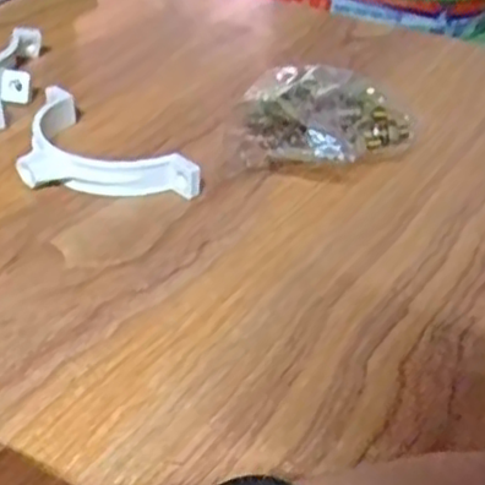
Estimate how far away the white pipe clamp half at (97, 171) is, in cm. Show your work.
Endpoints: (38, 110), (194, 198)
Real size ≈ 11.9 cm
Apparent size = √((194 - 38)² + (198 - 110)²) = 179 px
Focal length ≈ 800 px
Depth = focal length × real size / apparent size = 800 × 11.9 / 179 = 53.2 cm
